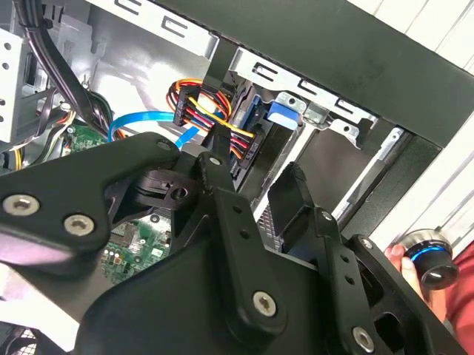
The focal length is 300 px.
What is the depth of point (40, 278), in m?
0.061
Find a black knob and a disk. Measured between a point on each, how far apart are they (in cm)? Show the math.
Black knob: pixel (431, 262), depth ~ 37.1 cm
Disk: pixel (283, 111), depth ~ 16.2 cm
Difference in the image plane ~ 26.7 cm
Depth difference = 37.1 - 16.2 = 20.9 cm
Straight-line distance = sqrt(difference in the image plane**2 + depth difference**2) = sqrt(26.7**2 + 20.9**2) = 33.9 cm
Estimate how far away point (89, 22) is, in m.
0.283
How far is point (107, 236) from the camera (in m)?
0.065
